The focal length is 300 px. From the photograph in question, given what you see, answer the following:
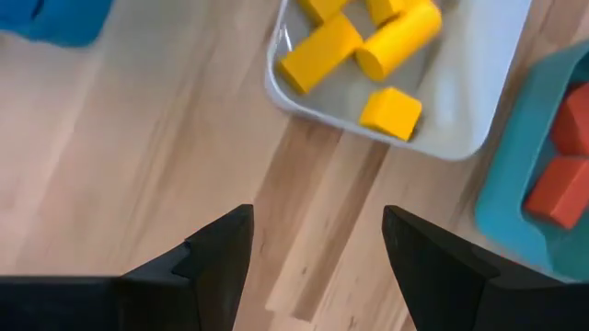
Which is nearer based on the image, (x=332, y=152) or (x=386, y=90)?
(x=386, y=90)

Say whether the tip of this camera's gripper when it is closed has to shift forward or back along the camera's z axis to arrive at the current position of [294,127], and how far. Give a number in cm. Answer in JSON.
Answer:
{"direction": "forward", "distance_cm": 12.3}

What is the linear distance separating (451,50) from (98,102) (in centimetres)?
26.0

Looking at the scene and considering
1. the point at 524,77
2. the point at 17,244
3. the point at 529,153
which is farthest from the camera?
the point at 524,77

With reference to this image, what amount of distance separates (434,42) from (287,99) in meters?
0.17

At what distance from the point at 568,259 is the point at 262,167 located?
32.7cm

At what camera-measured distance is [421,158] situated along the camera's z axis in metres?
0.26

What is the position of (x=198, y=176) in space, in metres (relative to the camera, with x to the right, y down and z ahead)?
(-0.073, 0.007, 0.222)

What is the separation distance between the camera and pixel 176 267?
0.202 feet

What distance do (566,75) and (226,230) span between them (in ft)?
0.92

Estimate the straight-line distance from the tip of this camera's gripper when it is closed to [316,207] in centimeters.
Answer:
13.7

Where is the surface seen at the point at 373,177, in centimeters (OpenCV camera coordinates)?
(6.5, 0.8, 25.4)

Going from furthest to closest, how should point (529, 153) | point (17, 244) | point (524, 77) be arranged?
point (524, 77)
point (529, 153)
point (17, 244)

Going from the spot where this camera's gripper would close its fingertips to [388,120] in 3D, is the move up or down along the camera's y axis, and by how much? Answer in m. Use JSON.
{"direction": "up", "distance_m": 0.053}

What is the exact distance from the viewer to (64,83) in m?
0.20

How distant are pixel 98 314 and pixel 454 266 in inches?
2.65

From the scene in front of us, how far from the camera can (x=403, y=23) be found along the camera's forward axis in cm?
21.3

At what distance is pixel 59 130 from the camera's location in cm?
19.7

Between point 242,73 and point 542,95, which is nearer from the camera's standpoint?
point 242,73

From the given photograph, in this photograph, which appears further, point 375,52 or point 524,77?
point 524,77

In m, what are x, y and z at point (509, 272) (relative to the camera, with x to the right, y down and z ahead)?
(0.044, 0.022, 0.061)

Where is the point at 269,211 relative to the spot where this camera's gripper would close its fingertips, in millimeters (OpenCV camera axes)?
(-32, 16, 127)

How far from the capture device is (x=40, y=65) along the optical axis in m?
0.19

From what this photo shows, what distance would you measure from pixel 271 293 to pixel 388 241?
174 millimetres

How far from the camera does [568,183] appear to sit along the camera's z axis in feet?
0.85

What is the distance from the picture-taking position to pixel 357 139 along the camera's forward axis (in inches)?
9.69

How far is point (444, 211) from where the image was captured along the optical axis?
27.4 cm
